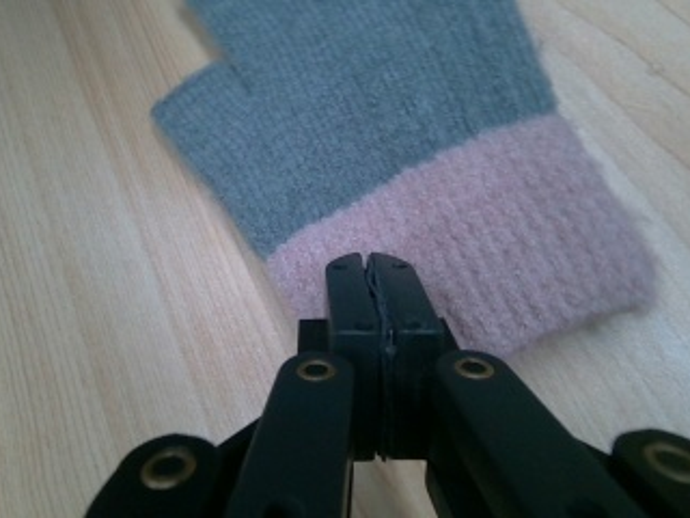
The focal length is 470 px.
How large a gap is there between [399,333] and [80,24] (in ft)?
0.542

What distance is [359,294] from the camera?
86mm

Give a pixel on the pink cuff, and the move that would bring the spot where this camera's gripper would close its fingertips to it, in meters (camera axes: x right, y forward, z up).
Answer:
[503,232], offset (0.034, 0.002, 0.013)

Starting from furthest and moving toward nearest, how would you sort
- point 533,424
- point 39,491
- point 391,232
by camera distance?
point 39,491 → point 391,232 → point 533,424

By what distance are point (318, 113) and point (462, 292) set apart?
71 millimetres

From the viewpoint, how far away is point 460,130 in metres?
0.127

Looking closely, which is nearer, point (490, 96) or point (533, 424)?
point (533, 424)

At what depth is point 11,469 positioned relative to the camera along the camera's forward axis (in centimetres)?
12.8

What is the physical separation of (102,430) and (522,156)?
13.4 centimetres

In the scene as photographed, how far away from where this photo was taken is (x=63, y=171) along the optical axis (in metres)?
0.149

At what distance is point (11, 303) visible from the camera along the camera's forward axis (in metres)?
0.140

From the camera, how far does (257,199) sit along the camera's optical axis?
133 mm

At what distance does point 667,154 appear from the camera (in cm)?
12.4

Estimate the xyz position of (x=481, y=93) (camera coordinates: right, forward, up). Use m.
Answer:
(0.037, 0.128, 0.045)

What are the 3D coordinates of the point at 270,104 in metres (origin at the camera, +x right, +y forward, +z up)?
(-0.022, 0.139, 0.046)

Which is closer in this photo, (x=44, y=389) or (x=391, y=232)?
(x=391, y=232)

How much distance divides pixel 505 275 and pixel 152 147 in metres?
0.112

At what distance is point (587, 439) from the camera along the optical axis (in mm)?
111
